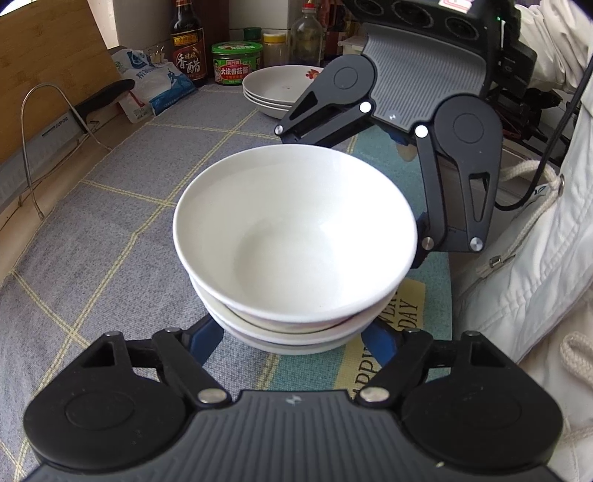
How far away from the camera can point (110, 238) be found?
0.220 meters

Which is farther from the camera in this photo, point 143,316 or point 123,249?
point 123,249

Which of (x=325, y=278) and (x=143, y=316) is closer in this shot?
(x=325, y=278)

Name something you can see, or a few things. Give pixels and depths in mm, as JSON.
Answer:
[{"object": "mat", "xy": [92, 229], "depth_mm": 225}]

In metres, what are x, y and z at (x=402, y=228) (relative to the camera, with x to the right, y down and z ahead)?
(0.049, -0.009, 0.117)

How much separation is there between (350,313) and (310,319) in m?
0.014

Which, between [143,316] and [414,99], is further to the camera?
[143,316]

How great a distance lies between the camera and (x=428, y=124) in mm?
130

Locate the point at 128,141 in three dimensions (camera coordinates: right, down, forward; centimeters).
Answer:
(-24.4, -15.7, 33.2)

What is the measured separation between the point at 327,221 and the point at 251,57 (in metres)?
0.453

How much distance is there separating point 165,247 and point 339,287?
0.508 ft

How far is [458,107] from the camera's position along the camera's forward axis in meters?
0.116

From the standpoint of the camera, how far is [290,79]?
414 mm

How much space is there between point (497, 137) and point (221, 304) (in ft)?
0.508

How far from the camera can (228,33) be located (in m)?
0.476

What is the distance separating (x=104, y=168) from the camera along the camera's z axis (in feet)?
0.951

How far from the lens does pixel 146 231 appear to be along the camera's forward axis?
22.7cm

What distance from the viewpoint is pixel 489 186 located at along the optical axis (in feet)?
0.367
